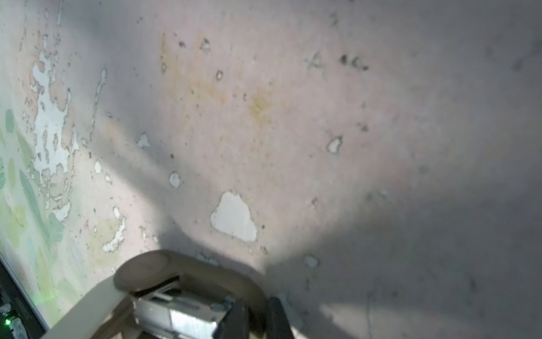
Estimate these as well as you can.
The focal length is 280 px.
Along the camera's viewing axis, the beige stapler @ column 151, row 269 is 0.115m out.
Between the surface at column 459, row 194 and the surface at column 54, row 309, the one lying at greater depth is the surface at column 54, row 309.
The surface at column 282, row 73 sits 0.078m from the camera.
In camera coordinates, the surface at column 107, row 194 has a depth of 0.148m.
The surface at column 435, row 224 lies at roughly 0.069m from the camera.
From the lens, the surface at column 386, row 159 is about 0.070m away.
